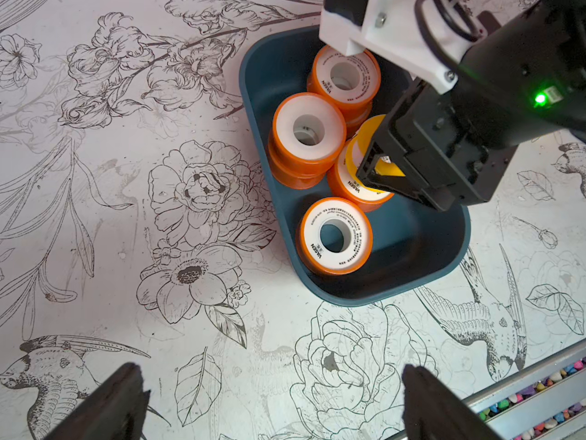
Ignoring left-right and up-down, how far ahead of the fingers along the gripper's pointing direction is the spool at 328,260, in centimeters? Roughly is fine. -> 17 cm
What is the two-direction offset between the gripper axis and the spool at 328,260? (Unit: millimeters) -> right by 48 mm, down by 82 mm
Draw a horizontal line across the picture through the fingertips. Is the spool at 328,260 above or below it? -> above
